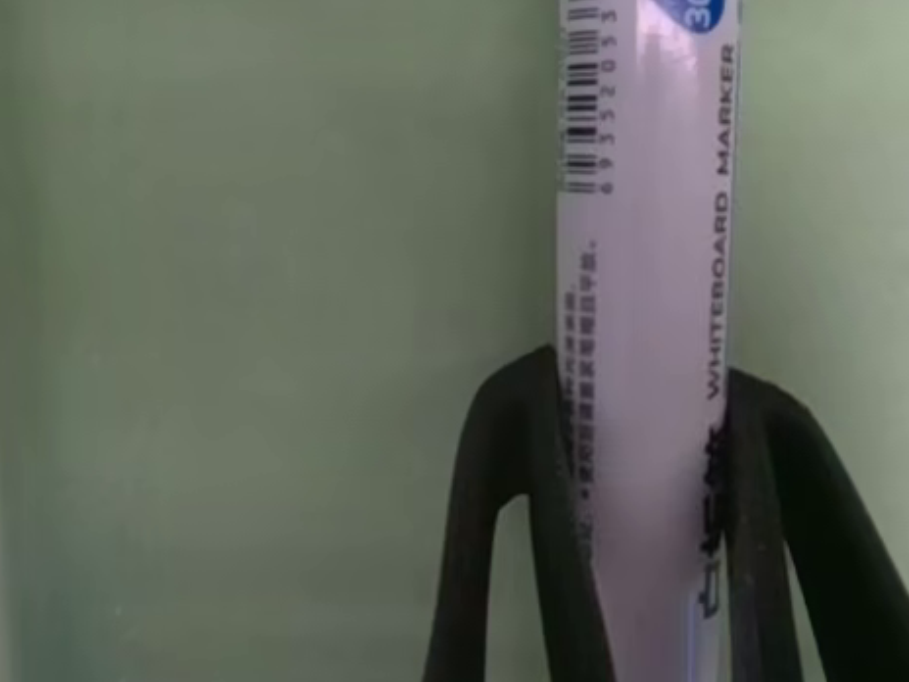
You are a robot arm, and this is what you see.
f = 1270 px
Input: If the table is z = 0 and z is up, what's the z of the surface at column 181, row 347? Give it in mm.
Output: Its height is 0 mm.
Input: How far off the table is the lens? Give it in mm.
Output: It's 131 mm up.
